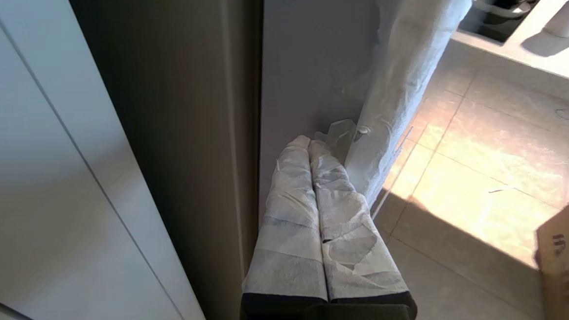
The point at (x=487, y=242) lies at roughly 126.1 centimetres from the camera.
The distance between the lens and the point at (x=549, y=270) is 115.8 centimetres.
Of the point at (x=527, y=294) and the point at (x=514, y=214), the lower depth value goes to the point at (x=527, y=294).
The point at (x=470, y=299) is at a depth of 111.4 centimetres.
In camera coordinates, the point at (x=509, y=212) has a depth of 136.1 centimetres.
